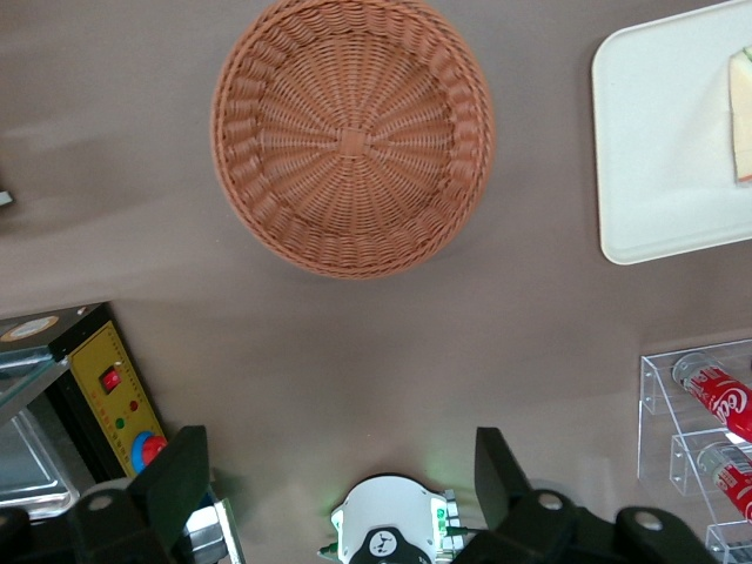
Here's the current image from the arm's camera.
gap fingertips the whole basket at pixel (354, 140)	41 centimetres
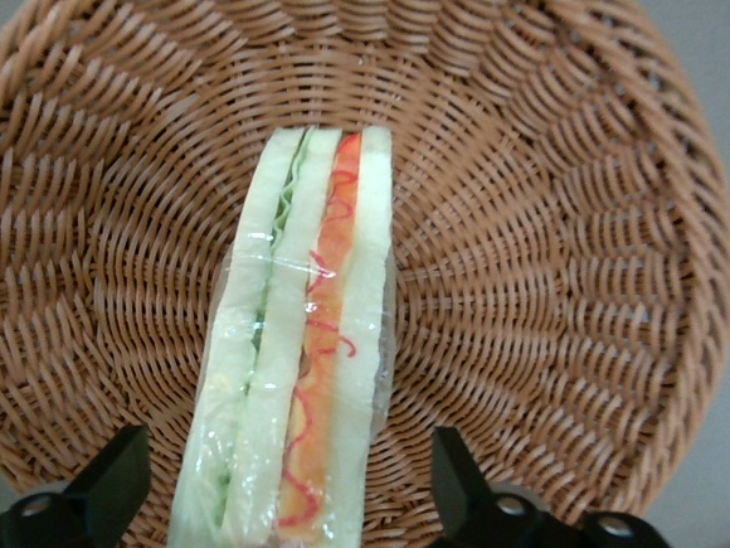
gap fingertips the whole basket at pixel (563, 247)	14 centimetres
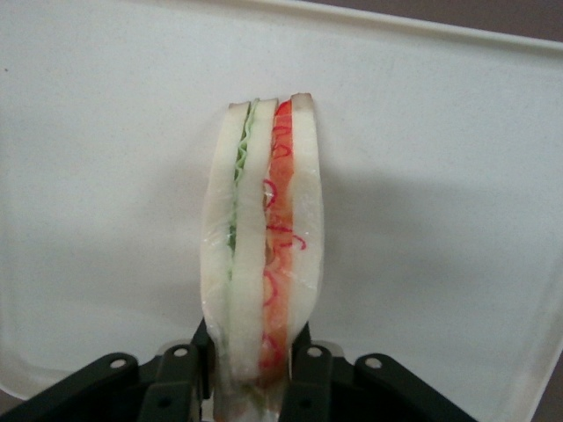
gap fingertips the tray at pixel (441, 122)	15 centimetres
